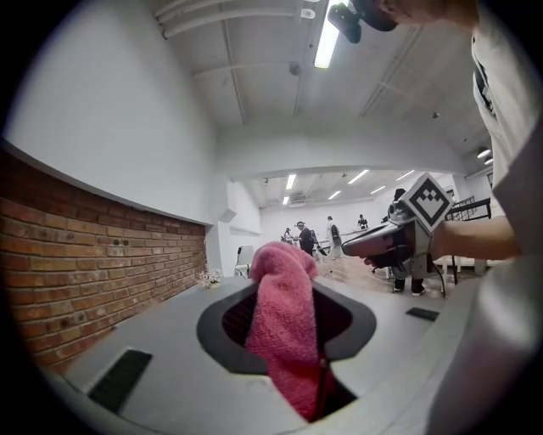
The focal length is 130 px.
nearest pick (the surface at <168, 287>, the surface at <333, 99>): surface at <168, 287>
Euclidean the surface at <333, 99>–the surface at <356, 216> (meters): 4.85
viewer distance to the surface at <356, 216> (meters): 5.22
